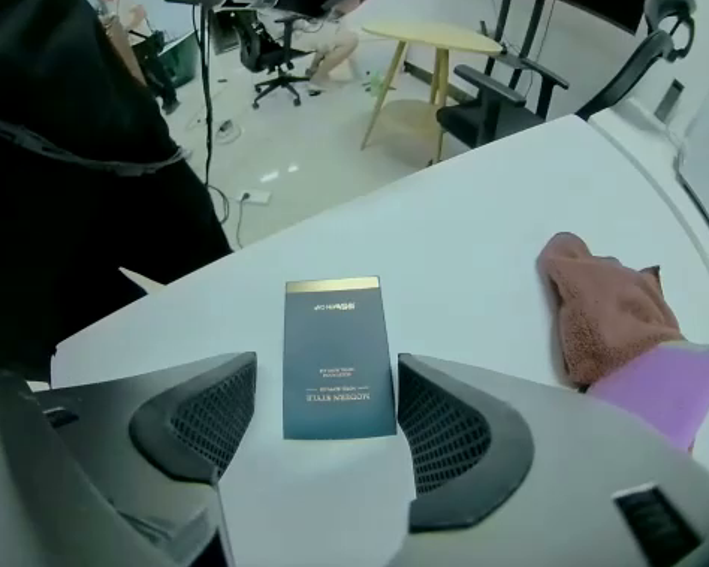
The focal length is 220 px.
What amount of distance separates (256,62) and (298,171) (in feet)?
4.226

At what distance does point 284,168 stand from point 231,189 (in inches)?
16.04

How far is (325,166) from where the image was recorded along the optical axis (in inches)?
53.28

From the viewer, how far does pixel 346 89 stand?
173.3cm

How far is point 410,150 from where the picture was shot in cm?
139.7

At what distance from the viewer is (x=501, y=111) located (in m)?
0.516

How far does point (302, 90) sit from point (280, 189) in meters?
1.434

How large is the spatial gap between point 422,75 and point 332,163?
1.675m

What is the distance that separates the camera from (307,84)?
1753 millimetres

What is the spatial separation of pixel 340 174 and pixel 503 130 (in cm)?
97.2

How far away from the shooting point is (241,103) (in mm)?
1697

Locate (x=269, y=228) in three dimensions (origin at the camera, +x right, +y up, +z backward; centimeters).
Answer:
(-48.7, 31.4, -120.4)

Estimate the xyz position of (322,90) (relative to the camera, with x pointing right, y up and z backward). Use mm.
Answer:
(-271, 1917, -1725)

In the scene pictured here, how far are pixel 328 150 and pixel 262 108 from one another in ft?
3.421

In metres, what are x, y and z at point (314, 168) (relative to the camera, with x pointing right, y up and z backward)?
(-0.254, 0.766, -1.349)

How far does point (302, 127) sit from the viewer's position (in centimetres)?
151.4

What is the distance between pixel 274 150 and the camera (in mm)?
1419

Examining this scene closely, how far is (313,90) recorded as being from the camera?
1726 mm
